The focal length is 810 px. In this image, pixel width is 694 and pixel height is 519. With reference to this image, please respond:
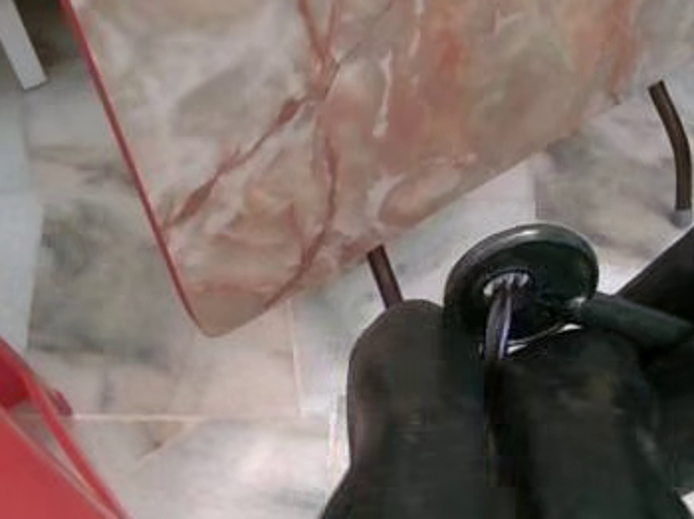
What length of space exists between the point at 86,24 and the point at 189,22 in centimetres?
6.5

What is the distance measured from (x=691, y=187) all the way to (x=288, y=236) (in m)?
0.64

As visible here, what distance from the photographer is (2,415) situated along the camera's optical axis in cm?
53.3

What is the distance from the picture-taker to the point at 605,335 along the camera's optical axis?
0.290 feet

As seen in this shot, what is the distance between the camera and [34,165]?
121.9 centimetres

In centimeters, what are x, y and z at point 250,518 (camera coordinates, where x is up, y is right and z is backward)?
(-28.0, -10.3, -86.0)

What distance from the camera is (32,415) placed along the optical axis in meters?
0.90

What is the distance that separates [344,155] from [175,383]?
427 mm

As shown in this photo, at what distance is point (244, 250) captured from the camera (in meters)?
0.68

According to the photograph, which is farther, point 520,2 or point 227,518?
point 227,518

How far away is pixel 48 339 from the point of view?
102.5cm

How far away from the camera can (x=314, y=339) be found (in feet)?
3.30

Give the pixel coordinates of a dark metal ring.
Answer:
(520, 264)

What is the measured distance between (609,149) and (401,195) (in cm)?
57.6

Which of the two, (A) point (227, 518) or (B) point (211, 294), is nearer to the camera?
(B) point (211, 294)

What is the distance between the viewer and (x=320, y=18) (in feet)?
1.91

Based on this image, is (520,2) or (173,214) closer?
(173,214)

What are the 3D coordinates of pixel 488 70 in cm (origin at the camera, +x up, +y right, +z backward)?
(17.1, 13.0, -73.0)
